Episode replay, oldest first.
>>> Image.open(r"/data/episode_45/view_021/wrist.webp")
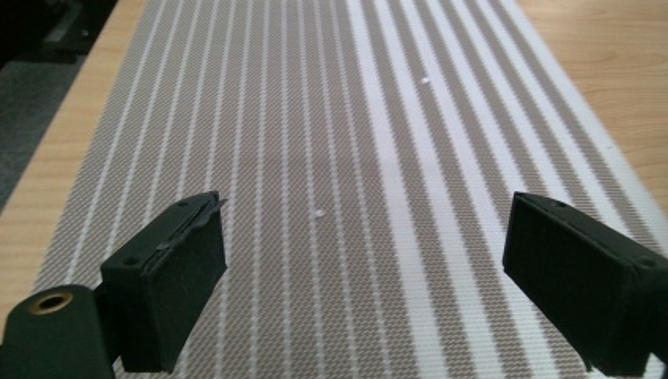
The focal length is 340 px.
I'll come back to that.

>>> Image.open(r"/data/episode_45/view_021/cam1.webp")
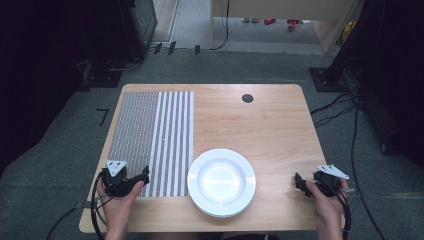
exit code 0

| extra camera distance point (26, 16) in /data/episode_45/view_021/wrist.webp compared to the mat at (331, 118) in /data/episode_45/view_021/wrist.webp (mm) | 896 |
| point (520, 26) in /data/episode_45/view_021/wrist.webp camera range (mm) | 274 |
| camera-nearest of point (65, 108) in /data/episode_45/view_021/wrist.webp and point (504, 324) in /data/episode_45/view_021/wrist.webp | point (504, 324) in /data/episode_45/view_021/wrist.webp |
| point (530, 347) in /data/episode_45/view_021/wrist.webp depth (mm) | 139 |
